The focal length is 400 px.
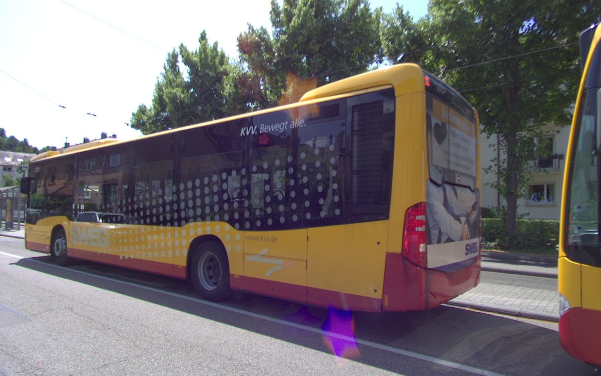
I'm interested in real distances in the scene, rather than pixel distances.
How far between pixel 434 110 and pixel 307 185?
6.12ft

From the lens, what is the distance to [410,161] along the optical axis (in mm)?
4220

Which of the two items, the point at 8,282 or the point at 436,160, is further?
the point at 8,282

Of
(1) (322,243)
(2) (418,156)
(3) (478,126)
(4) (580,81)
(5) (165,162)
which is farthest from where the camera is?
(5) (165,162)

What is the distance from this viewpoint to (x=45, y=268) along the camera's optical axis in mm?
9434

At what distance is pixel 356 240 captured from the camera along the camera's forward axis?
14.7 feet

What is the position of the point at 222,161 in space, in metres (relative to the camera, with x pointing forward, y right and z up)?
(8.73, -1.73, 0.58)

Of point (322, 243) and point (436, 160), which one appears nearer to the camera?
point (436, 160)

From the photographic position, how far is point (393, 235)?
4234 millimetres

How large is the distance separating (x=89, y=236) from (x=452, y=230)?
748 cm

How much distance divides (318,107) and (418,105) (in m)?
1.23

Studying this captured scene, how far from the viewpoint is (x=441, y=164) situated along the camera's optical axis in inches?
179

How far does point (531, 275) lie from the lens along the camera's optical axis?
9762 mm

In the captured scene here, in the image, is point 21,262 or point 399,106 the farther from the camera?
point 21,262

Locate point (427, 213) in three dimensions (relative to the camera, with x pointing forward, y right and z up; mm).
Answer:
(4233, 1318, -256)

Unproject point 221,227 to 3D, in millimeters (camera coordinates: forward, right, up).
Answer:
(5875, -1194, -576)

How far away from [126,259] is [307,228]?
4.33m

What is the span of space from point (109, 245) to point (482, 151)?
7041 mm

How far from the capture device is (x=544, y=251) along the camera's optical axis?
15.3 m

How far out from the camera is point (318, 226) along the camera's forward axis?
4838 millimetres

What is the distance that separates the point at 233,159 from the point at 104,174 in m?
4.16

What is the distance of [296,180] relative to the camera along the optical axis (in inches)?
205

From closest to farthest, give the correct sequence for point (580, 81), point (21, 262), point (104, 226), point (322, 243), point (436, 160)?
point (580, 81), point (436, 160), point (322, 243), point (104, 226), point (21, 262)
